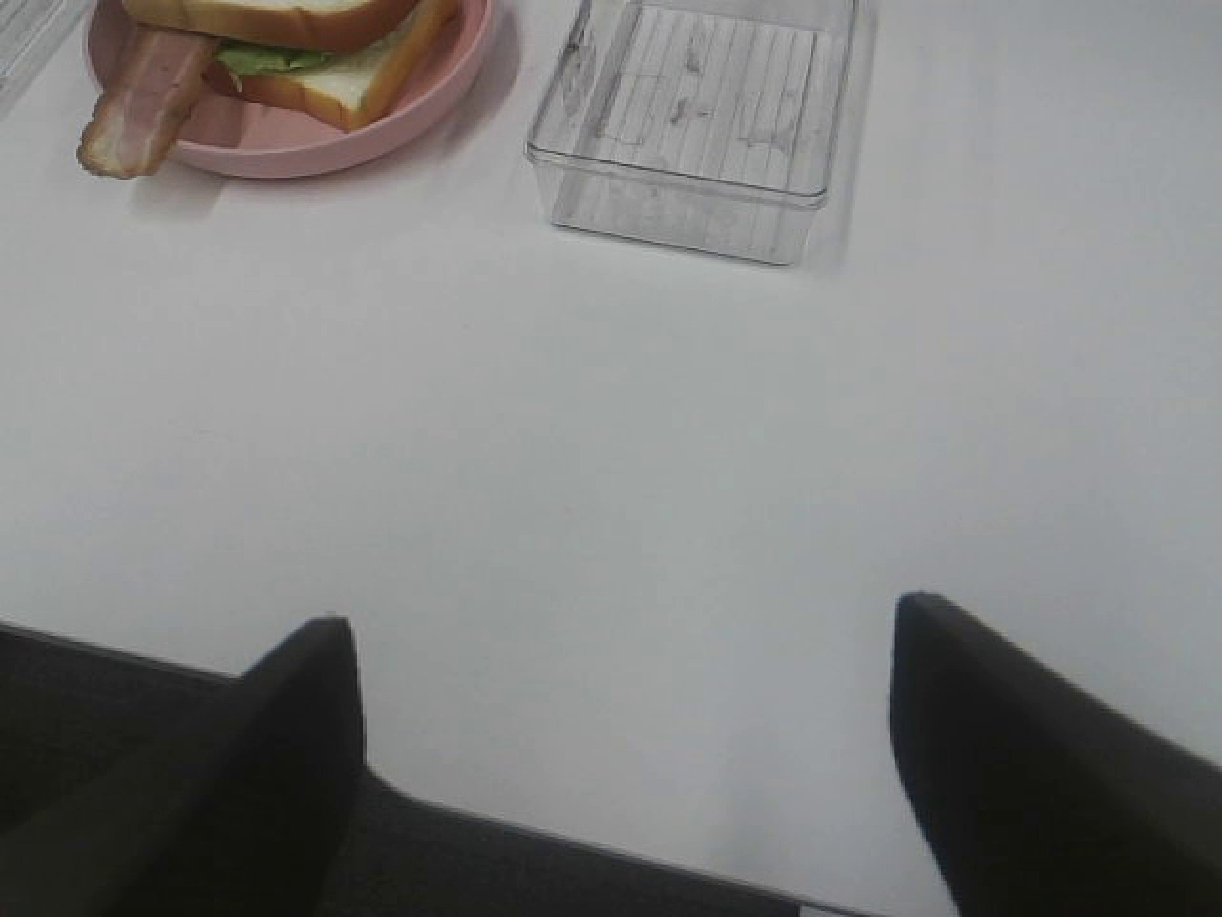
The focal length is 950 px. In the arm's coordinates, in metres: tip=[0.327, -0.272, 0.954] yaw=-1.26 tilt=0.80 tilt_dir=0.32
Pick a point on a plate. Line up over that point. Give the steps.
Plate: at (239, 138)
Going straight down, the gripper lands at: (601, 796)
Gap right in the image ~ -0.180 m
Gap up in the image ~ 0.309 m
Image right, in the arm's axes = (cos(yaw), sin(yaw)) = (cos(-1.26), sin(-1.26)) = (0.306, -0.952)
Image up, in the arm's axes = (-sin(yaw), cos(yaw)) = (0.952, 0.306)
Move = gap right * image right + gap up * image up = -0.180 * (0.306, -0.952) + 0.309 * (0.952, 0.306) = (0.239, 0.266) m
New position = tip + move = (0.327, -0.272) + (0.239, 0.266) = (0.566, -0.006) m
Distance to move = sqrt(0.239**2 + 0.266**2) = 0.358 m
Lined up already (within 0.02 m)? 0.358 >= 0.02, so no
